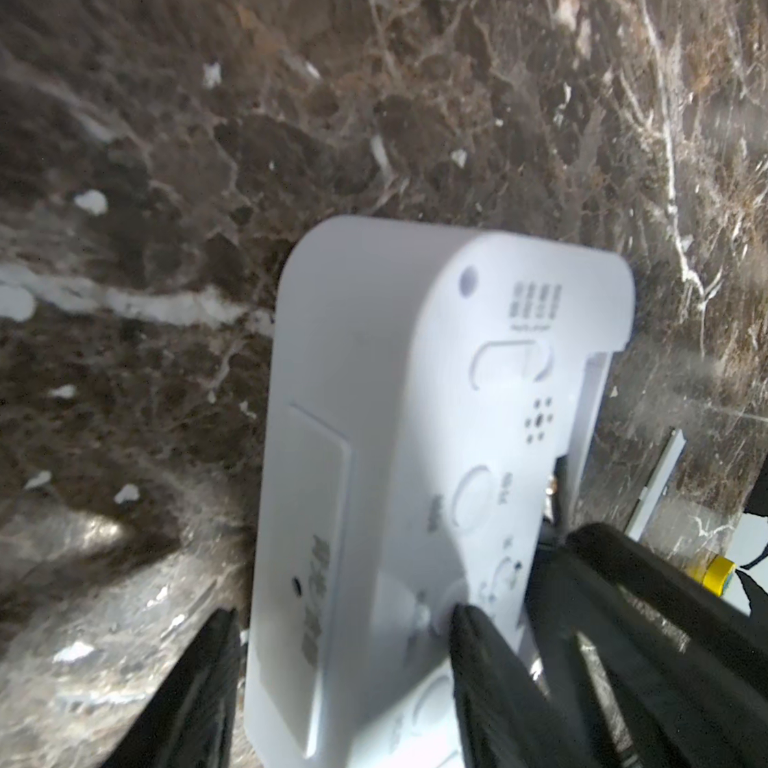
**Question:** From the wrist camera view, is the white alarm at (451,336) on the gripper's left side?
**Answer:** No.

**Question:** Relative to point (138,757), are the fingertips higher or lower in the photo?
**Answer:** Higher.

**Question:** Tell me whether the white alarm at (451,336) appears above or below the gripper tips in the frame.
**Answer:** Above.

